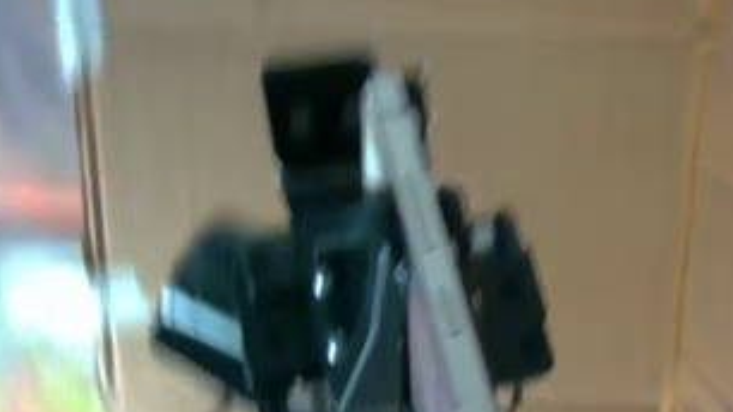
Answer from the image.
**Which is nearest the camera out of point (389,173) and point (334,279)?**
Closer: point (389,173)

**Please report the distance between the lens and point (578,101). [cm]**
Approximately 73.6 cm.

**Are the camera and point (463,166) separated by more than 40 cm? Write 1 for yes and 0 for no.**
1

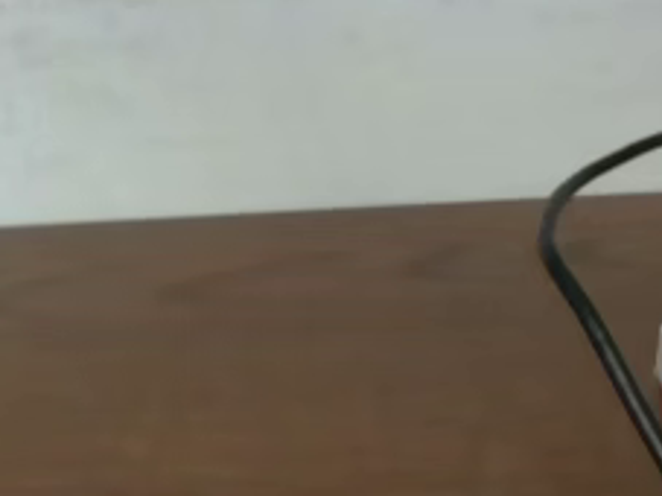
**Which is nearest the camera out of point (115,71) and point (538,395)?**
Closer: point (538,395)

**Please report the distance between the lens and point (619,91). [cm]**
Approximately 58.8 cm.

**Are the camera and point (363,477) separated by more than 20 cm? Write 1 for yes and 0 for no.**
1

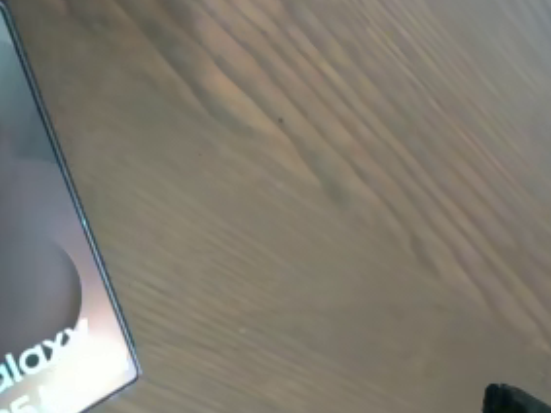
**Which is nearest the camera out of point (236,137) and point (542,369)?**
Closer: point (236,137)

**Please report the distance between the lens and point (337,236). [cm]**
Approximately 35.3 cm.

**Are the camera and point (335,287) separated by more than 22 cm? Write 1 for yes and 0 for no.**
1

